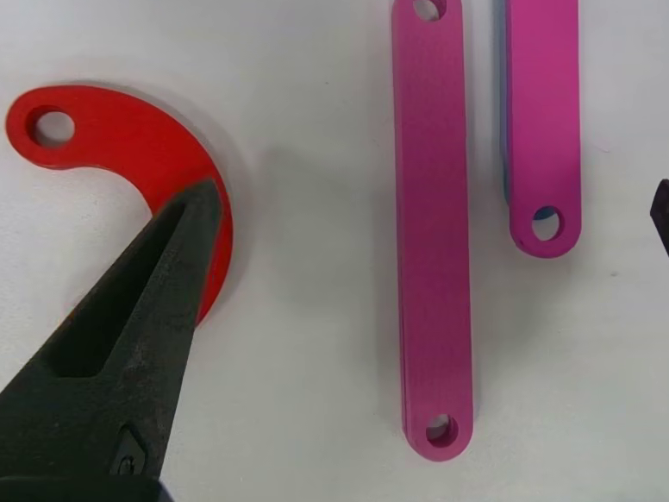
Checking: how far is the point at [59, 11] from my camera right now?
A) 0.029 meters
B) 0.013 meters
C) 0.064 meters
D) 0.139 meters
D)
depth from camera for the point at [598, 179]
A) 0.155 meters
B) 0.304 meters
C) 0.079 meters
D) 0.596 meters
A)
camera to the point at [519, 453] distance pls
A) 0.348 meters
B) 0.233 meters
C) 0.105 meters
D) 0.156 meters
D)
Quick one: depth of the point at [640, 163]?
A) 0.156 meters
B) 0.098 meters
A)
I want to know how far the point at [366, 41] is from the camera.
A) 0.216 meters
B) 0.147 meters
B)
